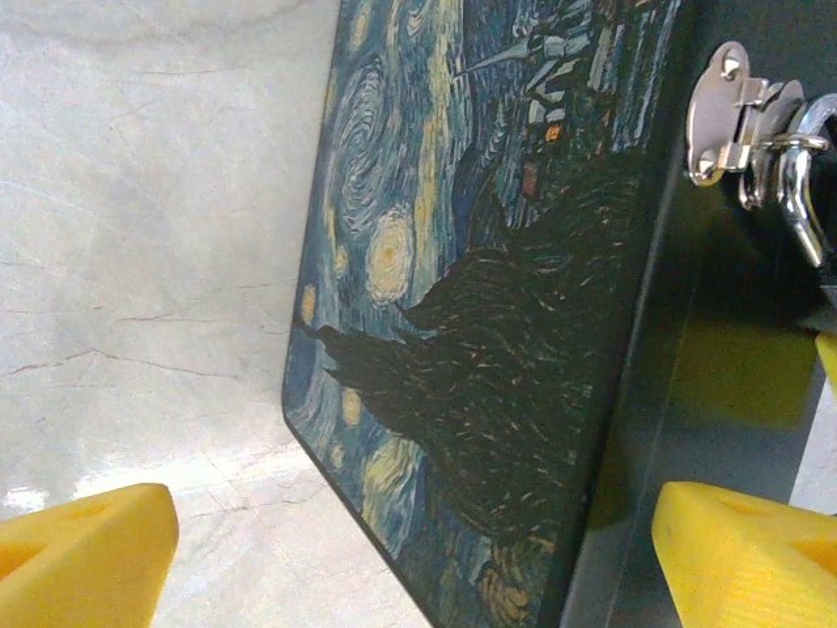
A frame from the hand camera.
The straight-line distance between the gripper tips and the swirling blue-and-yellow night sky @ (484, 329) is 0.04 m.
